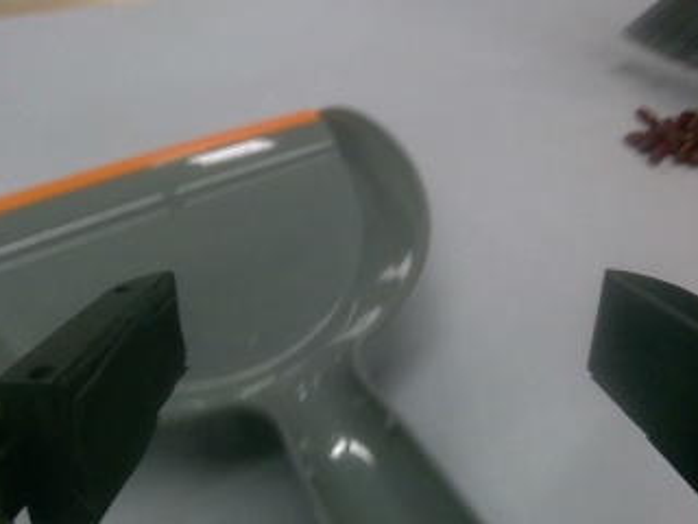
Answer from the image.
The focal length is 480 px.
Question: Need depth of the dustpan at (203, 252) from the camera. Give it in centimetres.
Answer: 19.0 centimetres

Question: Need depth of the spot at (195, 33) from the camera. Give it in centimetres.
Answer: 31.7 centimetres

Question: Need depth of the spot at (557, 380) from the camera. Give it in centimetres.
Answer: 17.0 centimetres

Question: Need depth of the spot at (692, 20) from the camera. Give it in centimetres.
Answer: 28.1 centimetres

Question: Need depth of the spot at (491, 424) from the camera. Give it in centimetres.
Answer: 15.7 centimetres

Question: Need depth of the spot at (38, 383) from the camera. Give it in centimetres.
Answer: 5.7 centimetres

